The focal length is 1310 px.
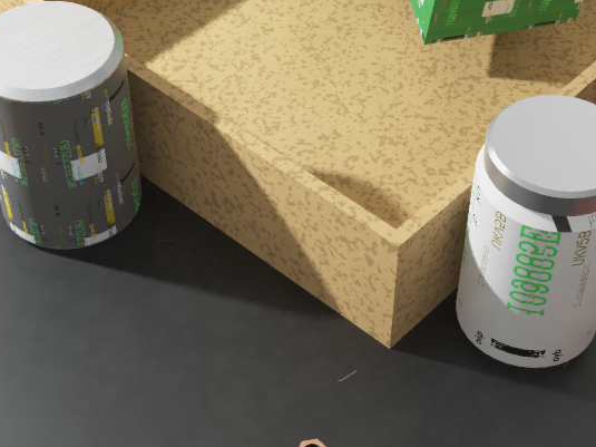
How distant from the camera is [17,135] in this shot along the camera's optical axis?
24.69 inches

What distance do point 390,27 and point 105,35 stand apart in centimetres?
23.3

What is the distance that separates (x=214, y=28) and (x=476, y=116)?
173 millimetres

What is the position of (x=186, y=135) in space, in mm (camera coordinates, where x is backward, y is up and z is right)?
(-668, 45, -56)

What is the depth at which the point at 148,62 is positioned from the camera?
30.97 inches

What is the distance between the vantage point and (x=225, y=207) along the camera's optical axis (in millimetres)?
681

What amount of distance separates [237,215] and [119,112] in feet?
0.27

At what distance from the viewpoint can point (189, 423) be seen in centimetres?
61.5

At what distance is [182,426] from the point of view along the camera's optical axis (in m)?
0.61

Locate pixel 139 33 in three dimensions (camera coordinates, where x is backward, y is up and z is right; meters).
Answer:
(-0.805, 0.116, -0.097)

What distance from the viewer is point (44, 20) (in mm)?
643

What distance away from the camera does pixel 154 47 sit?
797mm

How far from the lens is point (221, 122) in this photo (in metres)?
0.65

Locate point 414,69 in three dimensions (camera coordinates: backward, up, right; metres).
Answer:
(-0.784, 0.092, 0.070)

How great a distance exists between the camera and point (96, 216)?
0.67m
